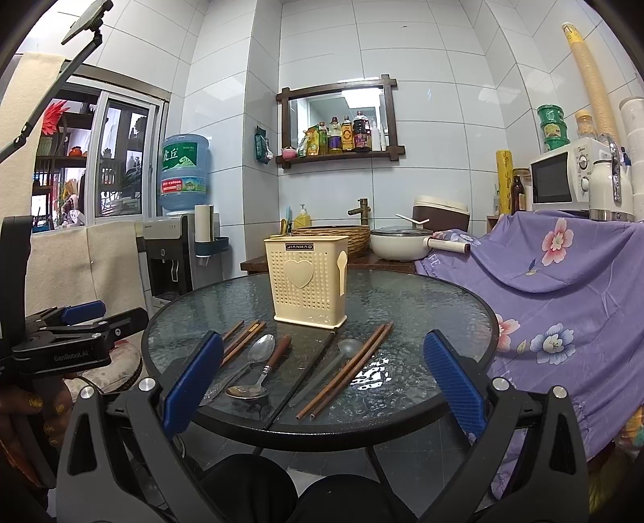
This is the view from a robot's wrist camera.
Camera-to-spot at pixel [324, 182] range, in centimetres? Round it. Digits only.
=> 145
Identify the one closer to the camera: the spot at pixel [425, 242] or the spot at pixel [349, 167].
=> spot at pixel [425, 242]
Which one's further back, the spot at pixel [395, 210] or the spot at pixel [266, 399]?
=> spot at pixel [395, 210]
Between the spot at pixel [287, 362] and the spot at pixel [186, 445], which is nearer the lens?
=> spot at pixel [287, 362]
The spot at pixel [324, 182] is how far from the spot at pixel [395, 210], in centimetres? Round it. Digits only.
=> 46
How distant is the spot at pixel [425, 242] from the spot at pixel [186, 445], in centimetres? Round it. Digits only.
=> 135
